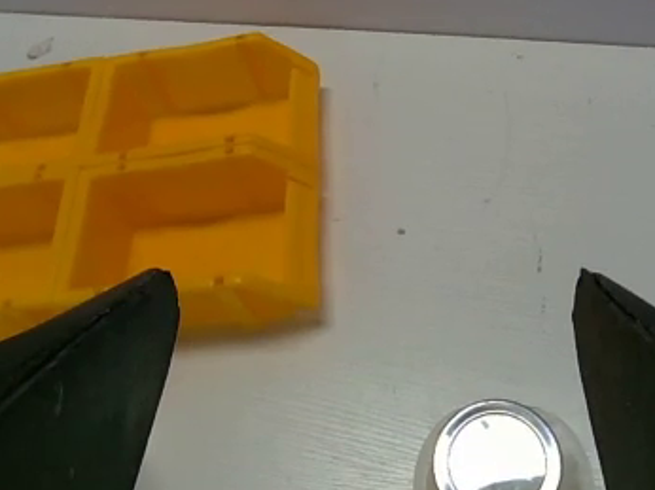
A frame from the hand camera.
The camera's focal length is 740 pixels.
I'm trying to tell which is farther from the camera, point column 421, row 229 or point column 106, row 10. point column 106, row 10
I'm trying to tell which is farther from the camera, point column 53, row 140 or point column 483, row 235. point column 53, row 140
Estimate how far from the lens point column 474, row 137 is. In cm, please. Digits only. 62.4
Taking depth into account, what's the distance between point column 421, row 229 and point column 106, row 10? In cm, please. Digits only. 44.7
From this vantage point, how far off is point column 398, row 237? In cm, please. Digits only. 59.3
From this vantage point, how far off is point column 513, row 226? In cm, please. Digits only. 57.3
